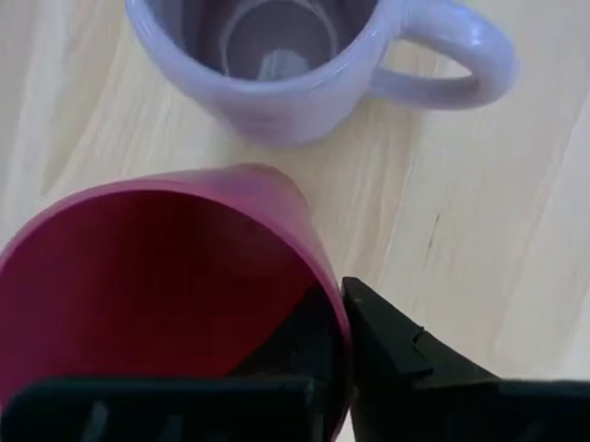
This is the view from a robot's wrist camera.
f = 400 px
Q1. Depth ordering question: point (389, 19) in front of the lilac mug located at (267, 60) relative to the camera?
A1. Yes

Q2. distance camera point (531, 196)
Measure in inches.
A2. Approximately 10.4 inches

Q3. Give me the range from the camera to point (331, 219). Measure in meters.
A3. Approximately 0.266 meters

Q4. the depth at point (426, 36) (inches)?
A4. Approximately 4.6 inches

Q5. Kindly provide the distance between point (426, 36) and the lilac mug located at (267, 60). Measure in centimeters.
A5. Approximately 14.9 centimeters

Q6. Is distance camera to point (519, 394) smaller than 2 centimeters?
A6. No

